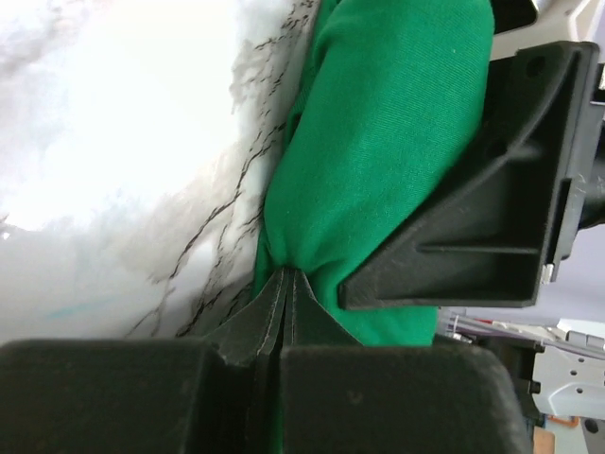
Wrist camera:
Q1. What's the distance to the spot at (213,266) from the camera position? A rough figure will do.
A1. Around 5 inches.

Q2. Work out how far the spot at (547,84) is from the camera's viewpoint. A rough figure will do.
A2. Roughly 5 inches from the viewpoint.

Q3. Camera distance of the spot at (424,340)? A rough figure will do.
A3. 6 inches from the camera.

